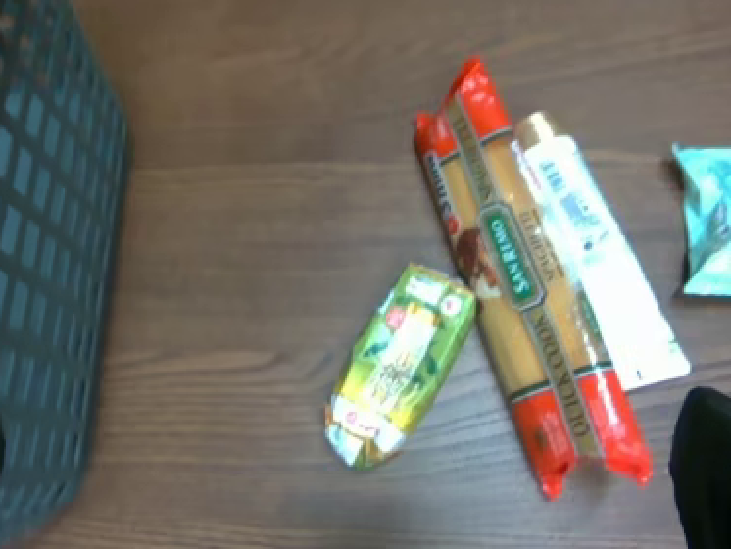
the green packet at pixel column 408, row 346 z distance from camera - 0.450 m
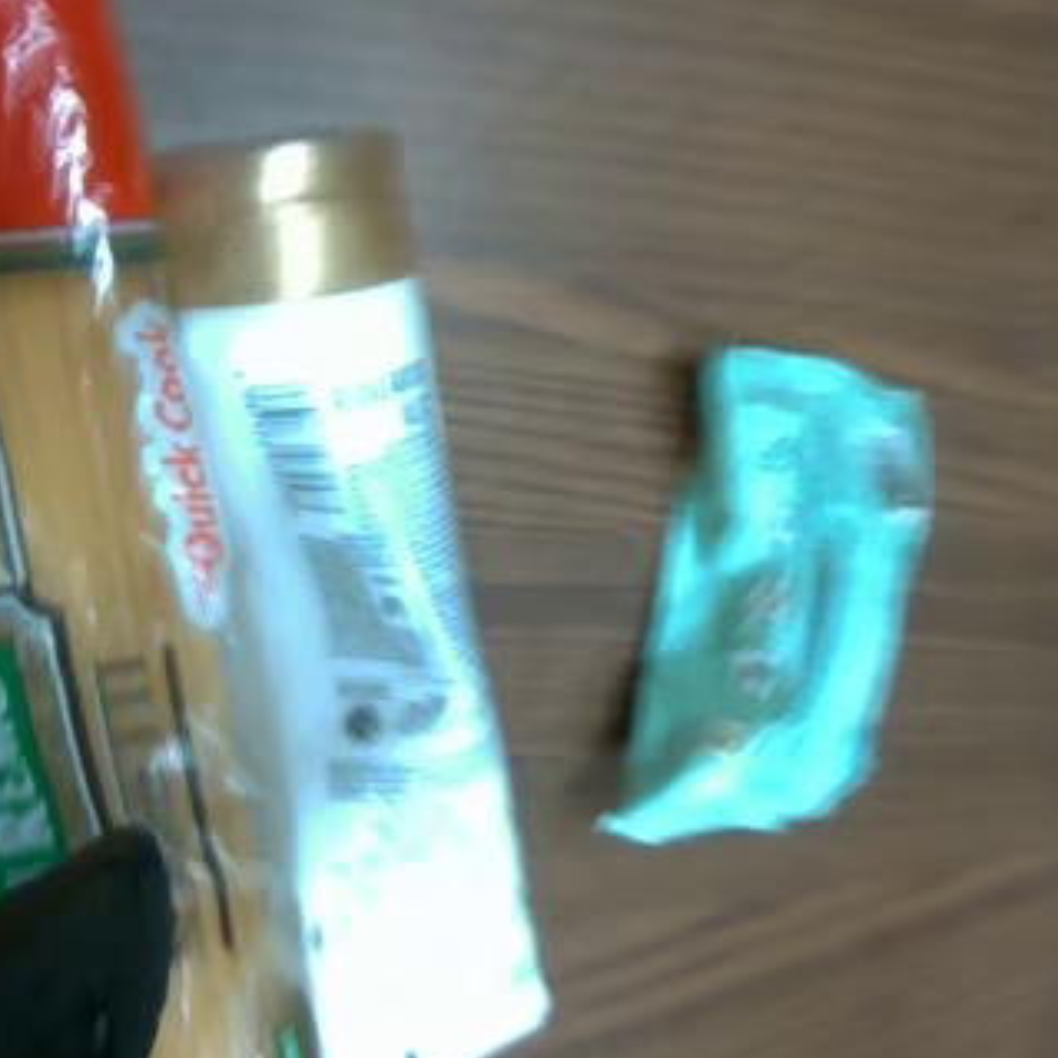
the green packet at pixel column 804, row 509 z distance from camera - 0.263 m
